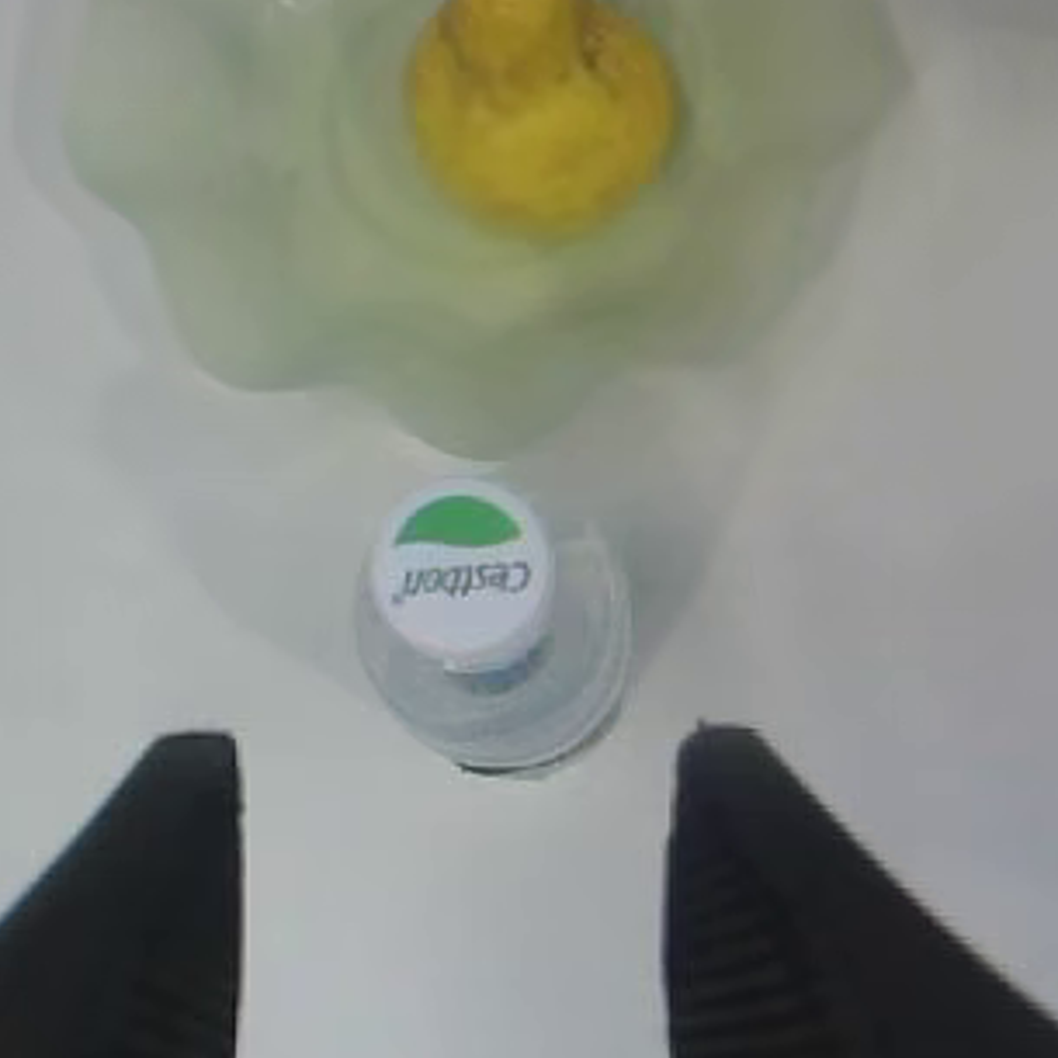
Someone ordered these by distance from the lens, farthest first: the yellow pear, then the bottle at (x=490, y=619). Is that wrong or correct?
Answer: Correct
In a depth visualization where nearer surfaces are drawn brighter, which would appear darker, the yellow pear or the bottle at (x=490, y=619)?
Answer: The yellow pear
